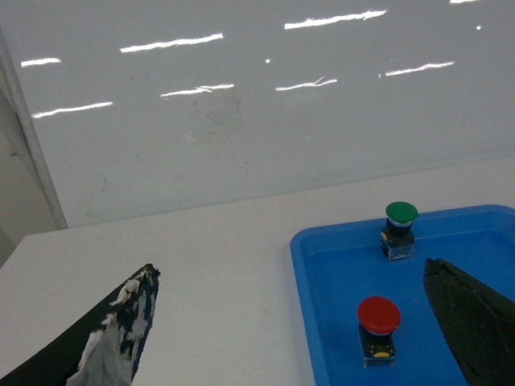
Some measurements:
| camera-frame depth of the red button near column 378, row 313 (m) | 0.292 |
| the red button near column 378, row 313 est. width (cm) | 3.7 |
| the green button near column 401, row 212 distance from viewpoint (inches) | 15.7 |
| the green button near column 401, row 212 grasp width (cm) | 3.7 |
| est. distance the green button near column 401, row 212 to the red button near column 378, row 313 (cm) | 15.2 |
